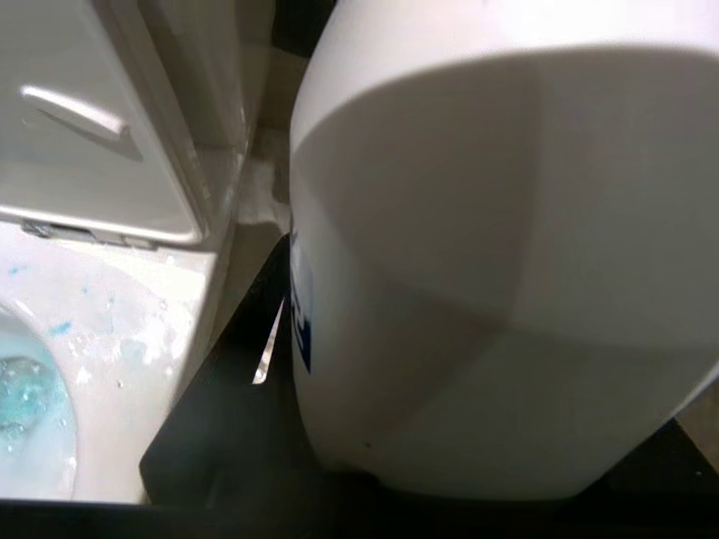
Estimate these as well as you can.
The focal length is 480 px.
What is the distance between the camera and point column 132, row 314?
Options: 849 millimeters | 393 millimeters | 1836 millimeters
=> 393 millimeters
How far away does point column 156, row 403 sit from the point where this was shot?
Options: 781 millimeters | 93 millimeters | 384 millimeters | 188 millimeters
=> 384 millimeters
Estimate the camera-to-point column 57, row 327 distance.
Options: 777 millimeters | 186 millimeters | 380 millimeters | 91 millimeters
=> 380 millimeters
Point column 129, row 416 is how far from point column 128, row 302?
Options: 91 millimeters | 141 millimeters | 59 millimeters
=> 91 millimeters
